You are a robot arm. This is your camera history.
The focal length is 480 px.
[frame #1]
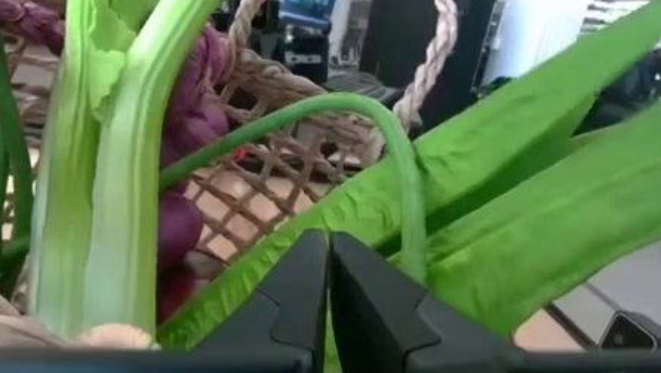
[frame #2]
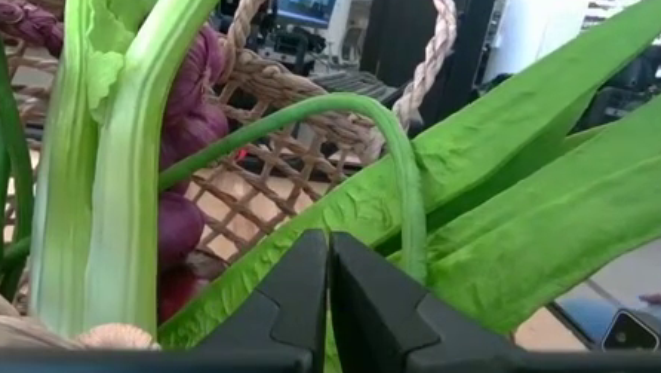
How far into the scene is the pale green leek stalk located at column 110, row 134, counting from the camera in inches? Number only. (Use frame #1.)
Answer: 4.6
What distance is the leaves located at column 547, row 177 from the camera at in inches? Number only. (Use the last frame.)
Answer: 5.5
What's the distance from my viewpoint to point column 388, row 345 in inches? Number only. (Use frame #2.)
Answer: 2.6
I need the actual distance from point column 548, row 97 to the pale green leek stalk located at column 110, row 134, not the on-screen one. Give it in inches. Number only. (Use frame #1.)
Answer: 4.8
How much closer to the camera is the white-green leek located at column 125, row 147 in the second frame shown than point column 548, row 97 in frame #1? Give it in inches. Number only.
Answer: 1.0
